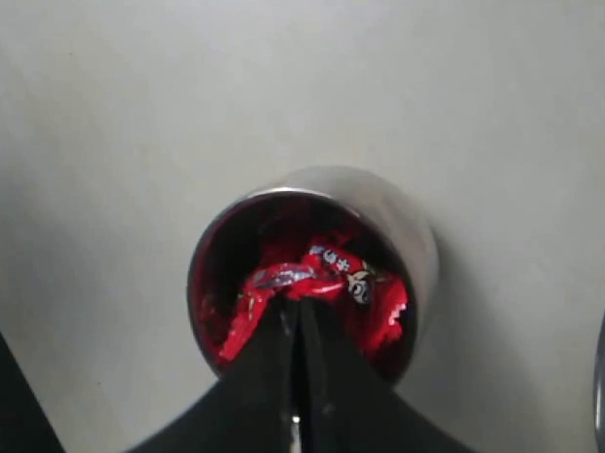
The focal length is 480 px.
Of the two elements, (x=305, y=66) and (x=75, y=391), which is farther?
(x=75, y=391)

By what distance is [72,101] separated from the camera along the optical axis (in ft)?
0.780

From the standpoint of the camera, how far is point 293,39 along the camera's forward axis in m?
0.198

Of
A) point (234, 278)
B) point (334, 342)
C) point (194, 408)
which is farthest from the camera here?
point (234, 278)

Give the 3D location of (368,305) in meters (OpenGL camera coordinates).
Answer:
(0.018, -0.022, -0.134)

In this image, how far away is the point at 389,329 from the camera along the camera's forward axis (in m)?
0.128

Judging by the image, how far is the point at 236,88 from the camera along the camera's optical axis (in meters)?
0.210

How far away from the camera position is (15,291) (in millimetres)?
269

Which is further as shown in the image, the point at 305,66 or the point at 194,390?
the point at 194,390

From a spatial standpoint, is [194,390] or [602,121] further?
[194,390]

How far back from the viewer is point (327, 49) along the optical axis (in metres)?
0.195

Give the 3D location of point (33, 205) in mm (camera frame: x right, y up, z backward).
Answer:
(-141, 11, -256)

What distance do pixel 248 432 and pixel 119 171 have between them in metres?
0.197

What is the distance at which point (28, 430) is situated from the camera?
0.928ft

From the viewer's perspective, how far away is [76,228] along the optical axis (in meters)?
0.249

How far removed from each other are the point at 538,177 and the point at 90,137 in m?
0.203

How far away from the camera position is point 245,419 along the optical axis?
0.068 m

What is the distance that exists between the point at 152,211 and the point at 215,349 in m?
0.113

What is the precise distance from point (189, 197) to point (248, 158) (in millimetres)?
35

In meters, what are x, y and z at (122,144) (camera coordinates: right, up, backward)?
(-0.087, 0.040, -0.233)

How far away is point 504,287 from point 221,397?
5.73 inches

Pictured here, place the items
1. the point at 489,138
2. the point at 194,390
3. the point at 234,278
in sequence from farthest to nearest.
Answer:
the point at 194,390
the point at 489,138
the point at 234,278

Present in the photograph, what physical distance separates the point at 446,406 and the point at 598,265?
3.20 inches
